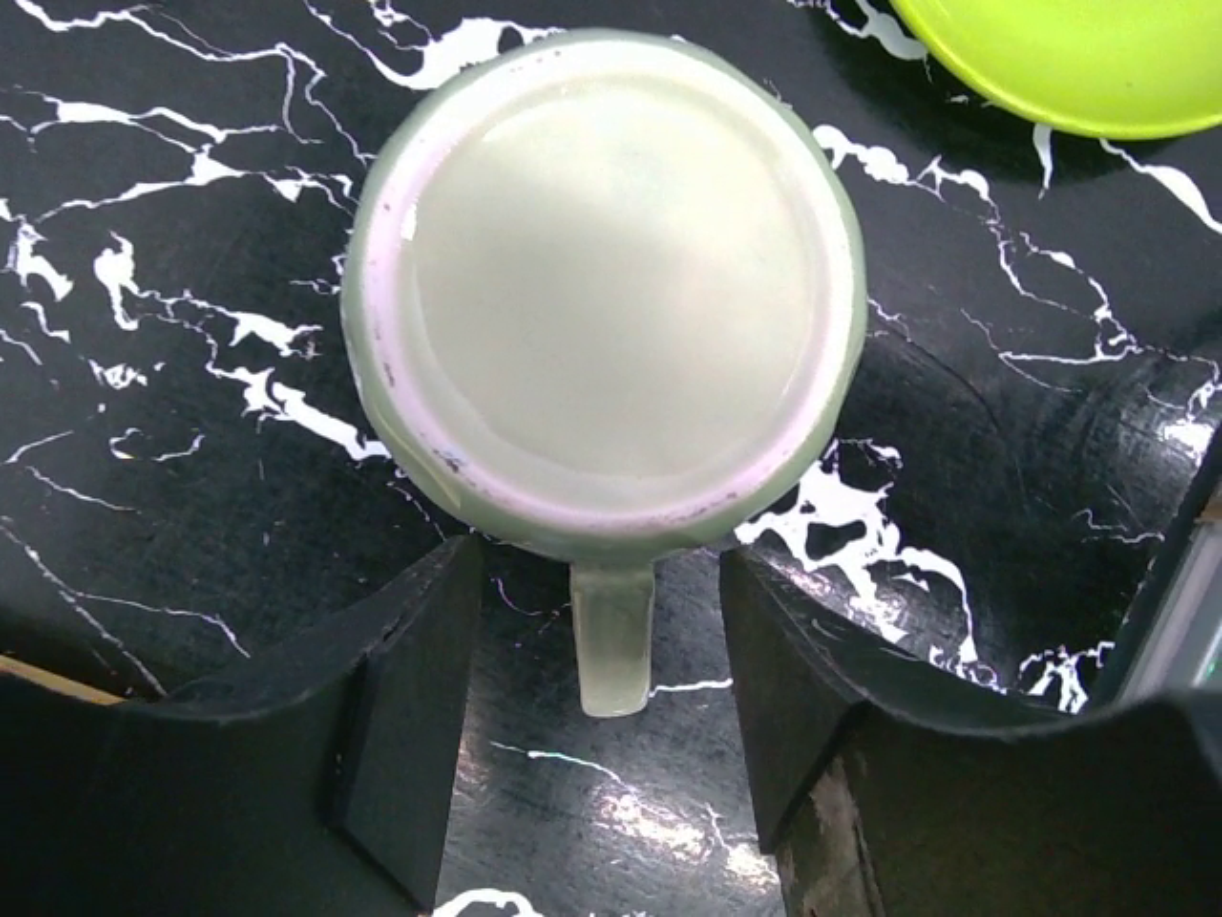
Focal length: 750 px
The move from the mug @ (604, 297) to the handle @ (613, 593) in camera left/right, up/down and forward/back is 0.1 cm to the right, 4.5 cm down and 2.3 cm forward.
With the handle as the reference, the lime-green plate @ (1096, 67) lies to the right in the picture.
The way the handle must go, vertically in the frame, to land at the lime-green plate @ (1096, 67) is up.
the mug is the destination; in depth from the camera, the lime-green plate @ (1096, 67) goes closer
